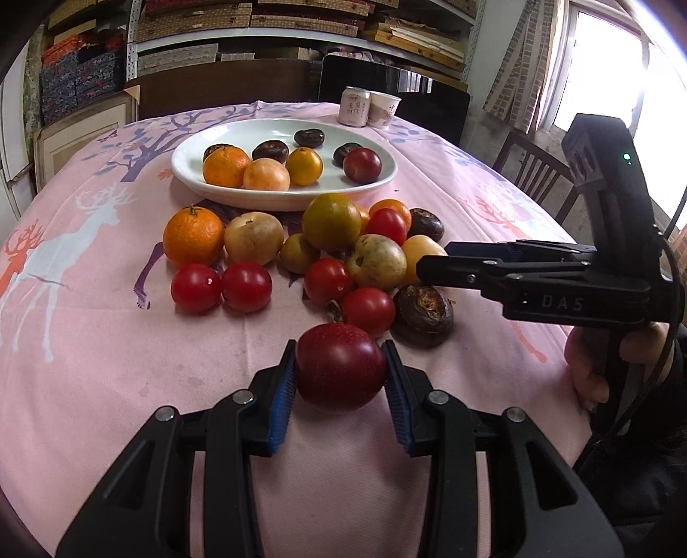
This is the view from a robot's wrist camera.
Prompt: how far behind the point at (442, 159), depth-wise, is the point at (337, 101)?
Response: 64.0 centimeters.

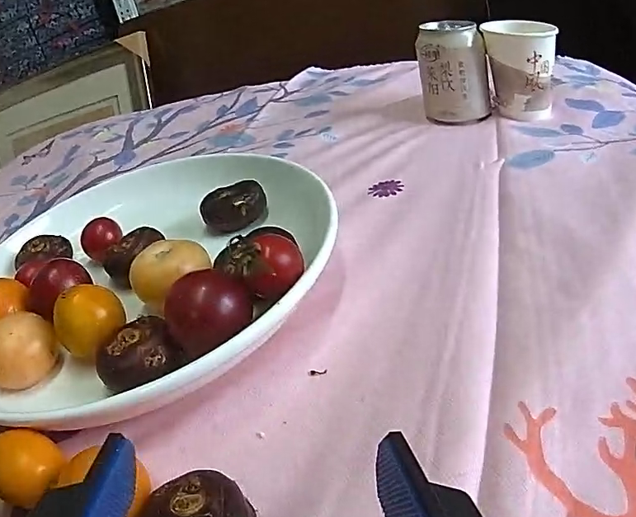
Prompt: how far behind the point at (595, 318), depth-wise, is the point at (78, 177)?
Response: 31.8 centimeters.

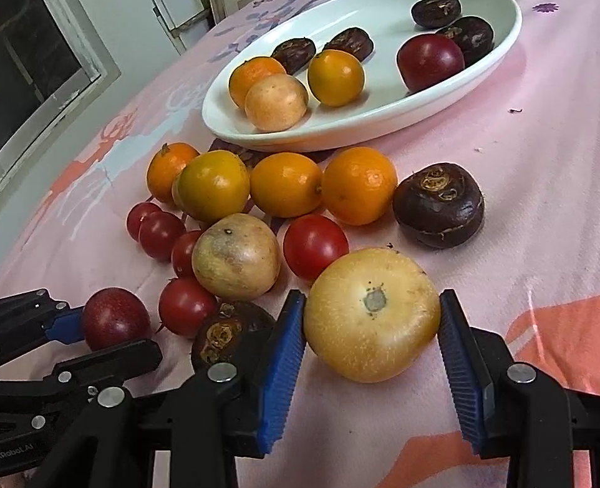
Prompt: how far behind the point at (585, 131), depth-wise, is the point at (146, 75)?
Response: 119.7 centimeters.

